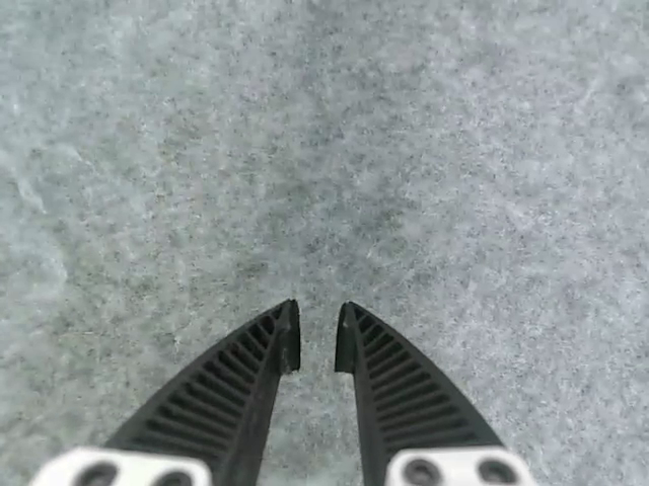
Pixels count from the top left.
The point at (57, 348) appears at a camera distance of 16cm.
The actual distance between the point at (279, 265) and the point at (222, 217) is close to 3cm.
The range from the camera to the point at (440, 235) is 17cm.
